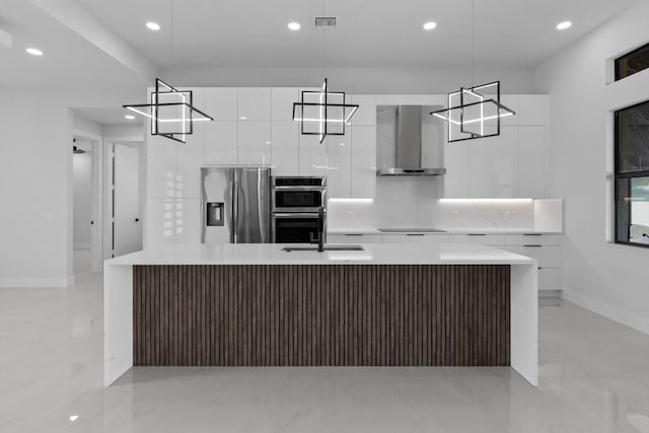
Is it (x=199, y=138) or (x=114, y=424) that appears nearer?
(x=114, y=424)

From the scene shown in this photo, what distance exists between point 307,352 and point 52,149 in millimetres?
5504

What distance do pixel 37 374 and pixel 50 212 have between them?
414 centimetres

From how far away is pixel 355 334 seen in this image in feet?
10.5

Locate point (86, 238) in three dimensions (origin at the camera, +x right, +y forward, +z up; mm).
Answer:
(-6849, 11859, -643)

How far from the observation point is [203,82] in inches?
240

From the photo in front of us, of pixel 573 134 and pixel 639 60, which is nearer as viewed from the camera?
pixel 639 60

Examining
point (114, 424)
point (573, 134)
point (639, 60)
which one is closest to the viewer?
point (114, 424)

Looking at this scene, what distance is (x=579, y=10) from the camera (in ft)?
14.2

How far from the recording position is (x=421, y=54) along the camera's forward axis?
18.2 ft

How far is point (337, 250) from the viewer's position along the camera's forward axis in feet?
10.9

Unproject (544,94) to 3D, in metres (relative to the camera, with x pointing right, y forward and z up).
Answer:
(3.07, 5.77, 1.70)

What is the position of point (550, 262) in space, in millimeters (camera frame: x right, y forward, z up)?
(3009, 5492, -609)

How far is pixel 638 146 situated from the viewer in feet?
14.1

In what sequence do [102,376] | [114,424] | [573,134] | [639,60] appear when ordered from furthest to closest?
[573,134]
[639,60]
[102,376]
[114,424]

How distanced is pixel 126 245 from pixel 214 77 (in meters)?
4.39

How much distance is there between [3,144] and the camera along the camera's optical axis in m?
6.29

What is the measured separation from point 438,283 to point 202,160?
366cm

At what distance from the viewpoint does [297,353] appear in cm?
318

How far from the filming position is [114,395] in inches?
104

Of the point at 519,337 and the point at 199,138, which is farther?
the point at 199,138

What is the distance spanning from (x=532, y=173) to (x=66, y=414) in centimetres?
576

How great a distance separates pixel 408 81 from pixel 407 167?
139cm
